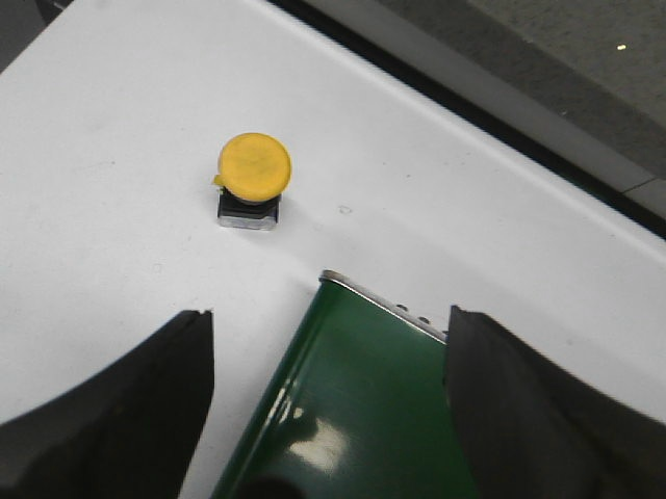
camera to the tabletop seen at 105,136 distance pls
32.7 centimeters, roughly.
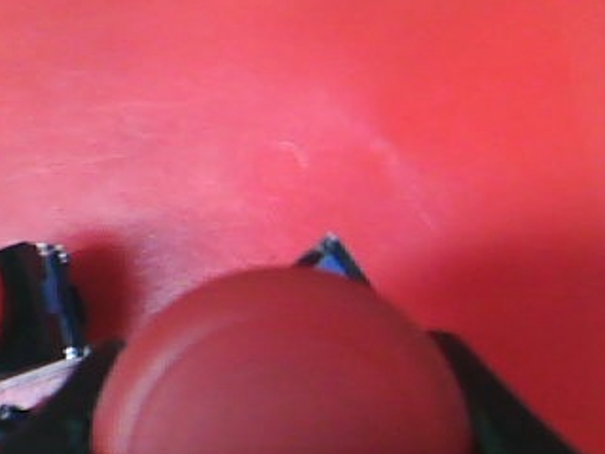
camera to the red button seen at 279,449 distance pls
8.5 centimeters, roughly.
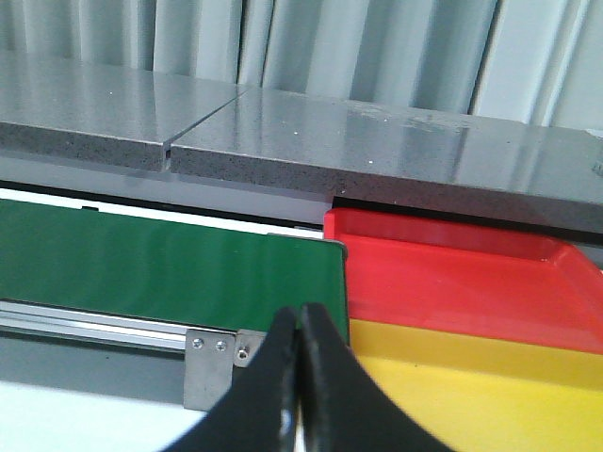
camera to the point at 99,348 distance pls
37.4 centimeters, roughly.
